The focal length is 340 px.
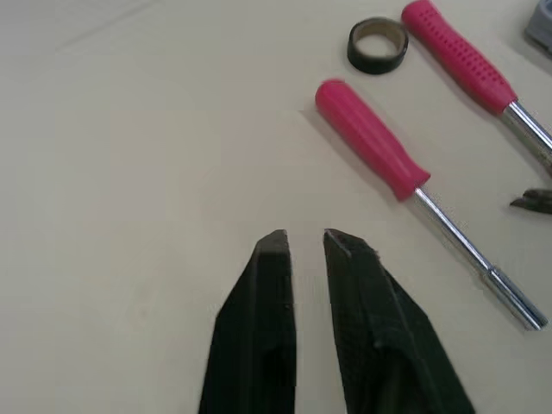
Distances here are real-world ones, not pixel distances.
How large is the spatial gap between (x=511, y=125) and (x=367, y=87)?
0.092 m

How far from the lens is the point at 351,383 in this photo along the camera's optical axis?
67 mm

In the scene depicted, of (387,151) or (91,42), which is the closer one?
(387,151)

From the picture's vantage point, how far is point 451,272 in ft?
0.591

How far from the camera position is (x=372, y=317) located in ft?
0.201

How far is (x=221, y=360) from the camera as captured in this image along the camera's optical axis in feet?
0.197

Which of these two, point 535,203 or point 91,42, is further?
point 91,42

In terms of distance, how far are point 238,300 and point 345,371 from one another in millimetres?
27

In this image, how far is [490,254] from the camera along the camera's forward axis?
0.182 meters

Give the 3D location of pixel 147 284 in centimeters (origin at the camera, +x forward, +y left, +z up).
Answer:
(18.3, 6.9, -4.2)

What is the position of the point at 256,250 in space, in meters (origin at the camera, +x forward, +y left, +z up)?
(0.083, 0.005, -0.011)

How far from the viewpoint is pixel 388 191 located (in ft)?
0.661

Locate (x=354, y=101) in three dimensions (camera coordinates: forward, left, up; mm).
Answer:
(204, -48, 63)

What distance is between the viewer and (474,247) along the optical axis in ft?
0.598

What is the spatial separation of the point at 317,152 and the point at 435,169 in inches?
2.84

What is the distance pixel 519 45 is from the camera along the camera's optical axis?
0.238m

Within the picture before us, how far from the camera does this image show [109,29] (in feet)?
0.853

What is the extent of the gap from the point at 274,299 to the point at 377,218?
0.142 metres

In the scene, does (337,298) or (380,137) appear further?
(380,137)

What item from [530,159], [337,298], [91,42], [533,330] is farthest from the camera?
[91,42]

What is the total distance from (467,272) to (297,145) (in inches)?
4.79

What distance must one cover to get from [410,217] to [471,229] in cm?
3.3

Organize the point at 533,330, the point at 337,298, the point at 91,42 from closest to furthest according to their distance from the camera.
the point at 337,298 < the point at 533,330 < the point at 91,42
